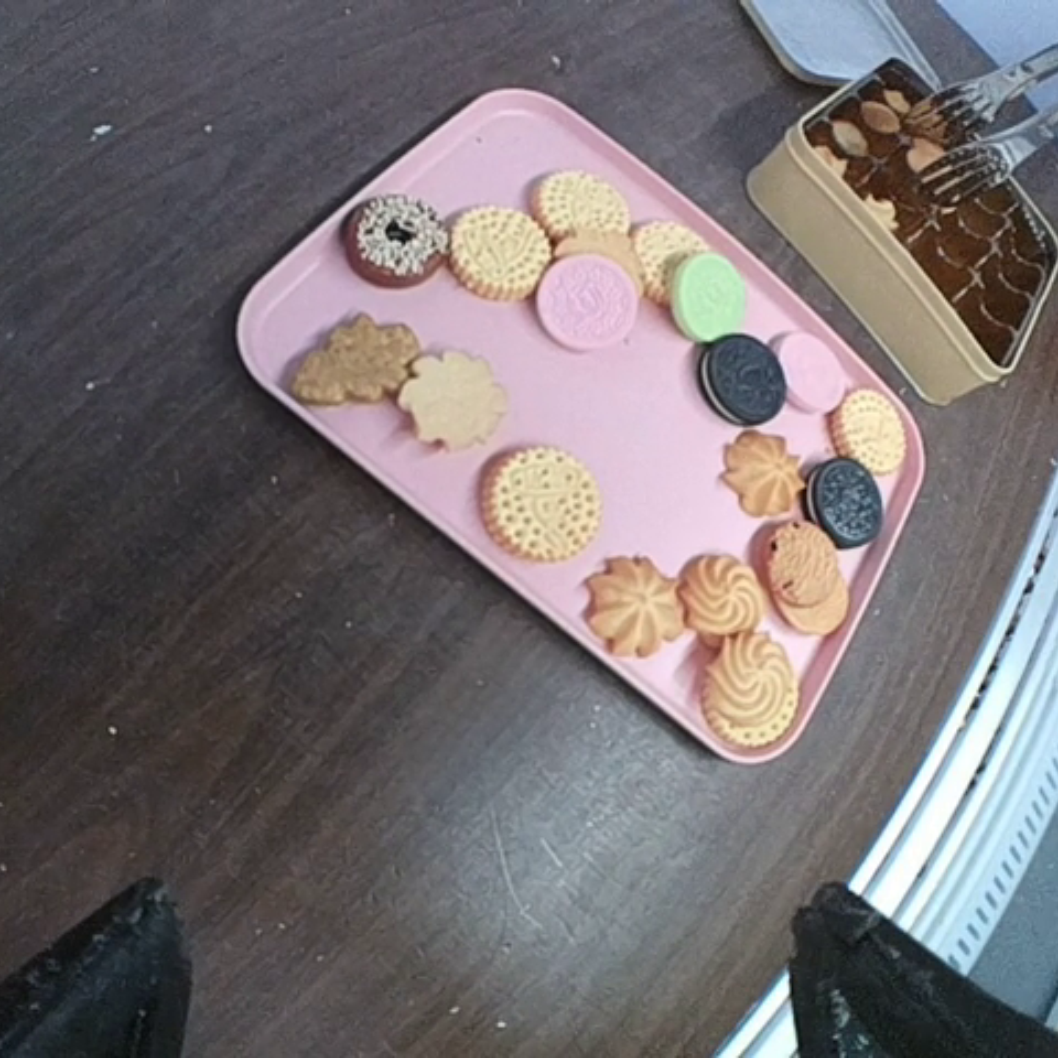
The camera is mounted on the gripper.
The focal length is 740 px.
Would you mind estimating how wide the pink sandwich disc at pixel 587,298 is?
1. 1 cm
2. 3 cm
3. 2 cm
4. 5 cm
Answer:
4
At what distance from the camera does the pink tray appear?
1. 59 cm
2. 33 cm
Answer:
2
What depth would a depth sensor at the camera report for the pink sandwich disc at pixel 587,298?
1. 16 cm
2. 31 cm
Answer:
2
